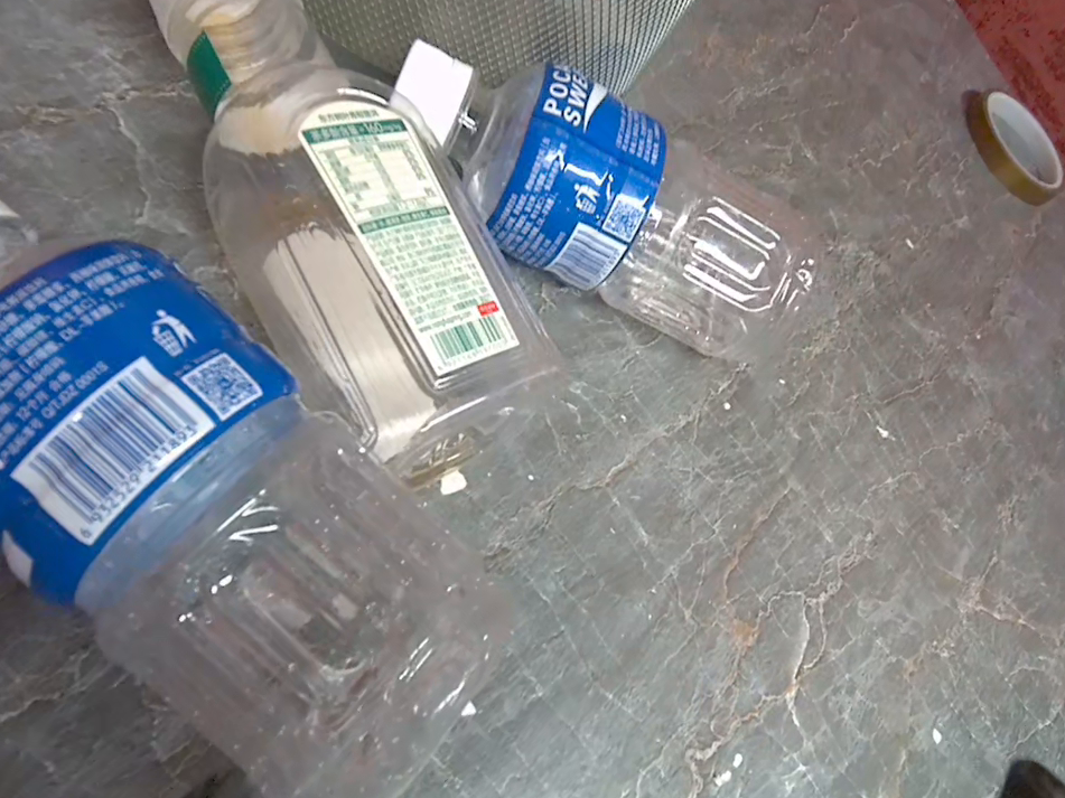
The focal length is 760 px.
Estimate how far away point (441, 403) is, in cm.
18.6
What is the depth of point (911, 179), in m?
0.48
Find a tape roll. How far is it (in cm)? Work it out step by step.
Location: (1016, 148)
Edge pixels: (979, 91), (1051, 199)
Span in the image = √((1051 - 979)² + (199 - 91)²) = 130 px
Actual span ≈ 9.2 cm
Distance from the camera = focal length × actual span / span in the image = 760 × 9.2 / 130 = 53.8 cm
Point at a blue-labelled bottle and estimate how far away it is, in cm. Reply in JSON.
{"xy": [90, 409], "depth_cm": 14.1}
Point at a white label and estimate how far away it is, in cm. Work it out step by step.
Location: (358, 139)
Edge pixels: (338, 102), (484, 358)
Span in the image = √((484 - 338)² + (358 - 102)²) = 295 px
Actual span ≈ 7.7 cm
Distance from the camera = focal length × actual span / span in the image = 760 × 7.7 / 295 = 19.8 cm
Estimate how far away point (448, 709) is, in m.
0.16
